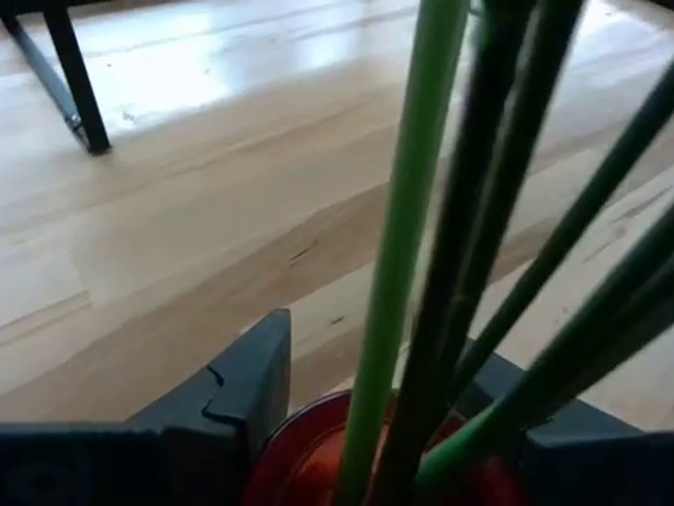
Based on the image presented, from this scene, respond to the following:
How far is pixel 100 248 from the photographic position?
0.717ft

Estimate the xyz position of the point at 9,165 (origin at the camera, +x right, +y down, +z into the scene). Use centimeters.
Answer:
(-18.7, -5.0, 24.9)

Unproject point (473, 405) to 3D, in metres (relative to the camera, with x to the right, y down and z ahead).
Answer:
(0.023, 0.026, 0.078)

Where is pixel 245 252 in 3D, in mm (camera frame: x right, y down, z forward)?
(-47, 0, 228)

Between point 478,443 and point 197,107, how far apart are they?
0.30 meters

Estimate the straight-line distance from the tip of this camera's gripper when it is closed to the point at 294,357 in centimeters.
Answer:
9.0

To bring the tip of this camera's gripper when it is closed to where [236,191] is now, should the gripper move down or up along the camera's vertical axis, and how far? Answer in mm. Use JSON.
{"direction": "up", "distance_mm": 55}

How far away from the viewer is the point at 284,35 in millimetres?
391

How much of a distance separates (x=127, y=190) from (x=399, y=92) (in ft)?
0.70

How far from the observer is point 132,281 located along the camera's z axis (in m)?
0.21

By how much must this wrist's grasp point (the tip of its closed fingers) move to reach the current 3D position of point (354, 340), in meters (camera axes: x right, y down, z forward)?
(0.003, 0.019, 0.093)

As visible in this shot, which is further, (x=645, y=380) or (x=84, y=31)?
(x=84, y=31)

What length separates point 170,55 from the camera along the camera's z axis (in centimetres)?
34.9

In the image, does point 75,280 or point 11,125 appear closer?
point 75,280

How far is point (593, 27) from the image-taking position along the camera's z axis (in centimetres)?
47.8

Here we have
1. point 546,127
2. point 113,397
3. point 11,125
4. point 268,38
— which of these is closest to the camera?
point 113,397

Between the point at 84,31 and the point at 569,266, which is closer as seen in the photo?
the point at 569,266

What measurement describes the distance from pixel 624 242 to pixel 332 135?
0.19 metres

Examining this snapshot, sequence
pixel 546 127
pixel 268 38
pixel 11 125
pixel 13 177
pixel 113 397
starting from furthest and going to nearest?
pixel 268 38 > pixel 546 127 > pixel 11 125 > pixel 13 177 > pixel 113 397

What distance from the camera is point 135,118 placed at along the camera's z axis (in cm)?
29.1

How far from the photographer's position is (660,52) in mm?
455

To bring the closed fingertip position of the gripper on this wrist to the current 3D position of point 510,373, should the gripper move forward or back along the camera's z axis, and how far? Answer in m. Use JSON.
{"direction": "back", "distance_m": 0.033}

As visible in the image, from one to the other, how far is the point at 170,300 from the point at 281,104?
6.92 inches

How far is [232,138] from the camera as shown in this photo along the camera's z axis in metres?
0.29

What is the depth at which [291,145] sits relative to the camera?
0.952ft

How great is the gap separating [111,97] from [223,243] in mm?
158

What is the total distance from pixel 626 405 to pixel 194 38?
0.39 meters
